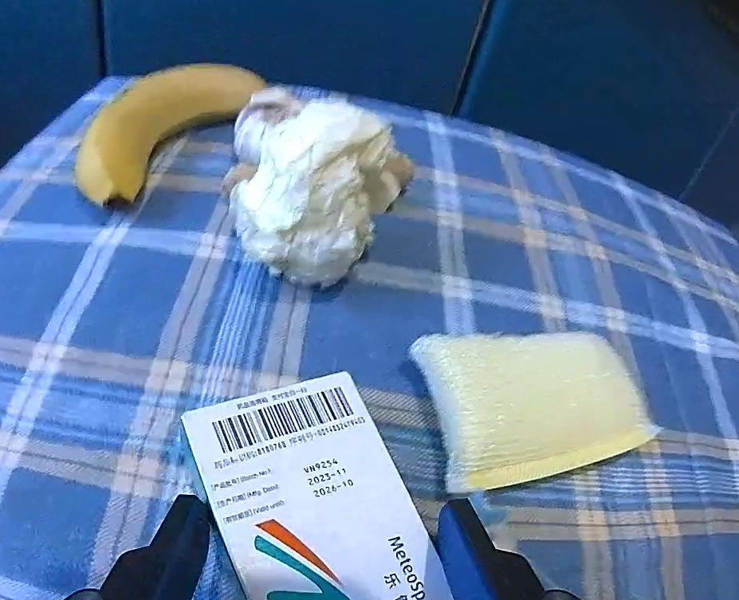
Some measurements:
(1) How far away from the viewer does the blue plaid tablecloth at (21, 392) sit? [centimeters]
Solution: Maybe 13.6 cm.
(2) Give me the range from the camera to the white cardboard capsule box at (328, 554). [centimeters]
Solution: 10.7 cm.
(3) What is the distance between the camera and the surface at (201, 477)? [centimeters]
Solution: The surface at (201, 477) sits about 11.3 cm away.
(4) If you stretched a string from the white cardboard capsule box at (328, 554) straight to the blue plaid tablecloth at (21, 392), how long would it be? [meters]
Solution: The distance is about 0.118 m.
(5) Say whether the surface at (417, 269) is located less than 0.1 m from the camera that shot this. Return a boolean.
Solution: false
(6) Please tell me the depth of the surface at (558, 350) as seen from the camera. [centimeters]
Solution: Approximately 17.0 cm.
